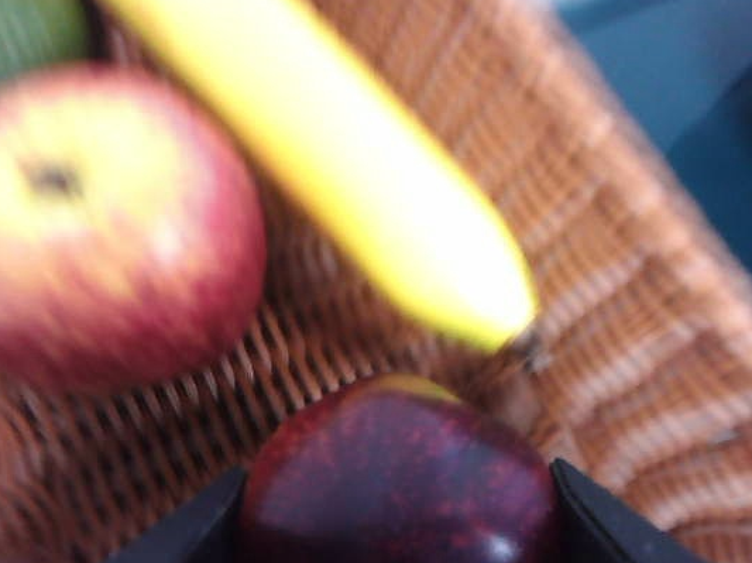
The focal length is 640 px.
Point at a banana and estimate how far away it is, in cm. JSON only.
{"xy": [349, 157], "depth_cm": 15.7}
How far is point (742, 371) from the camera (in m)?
0.14
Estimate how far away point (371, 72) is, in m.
0.20
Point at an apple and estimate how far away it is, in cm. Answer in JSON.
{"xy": [89, 222], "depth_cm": 11.9}
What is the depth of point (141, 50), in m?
0.18
